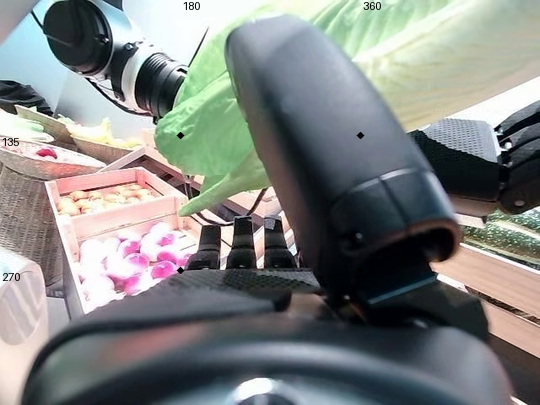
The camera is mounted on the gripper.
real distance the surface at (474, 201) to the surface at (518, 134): 2.6 inches.
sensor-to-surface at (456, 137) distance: 7.5 inches.
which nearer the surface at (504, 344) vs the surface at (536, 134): The surface at (536, 134).
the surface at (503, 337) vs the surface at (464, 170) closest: The surface at (464, 170).
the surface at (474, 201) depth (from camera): 6.5 inches.
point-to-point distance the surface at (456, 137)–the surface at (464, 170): 1.4 inches.
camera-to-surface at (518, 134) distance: 7.0 inches.
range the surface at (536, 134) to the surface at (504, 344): 13.9 inches.
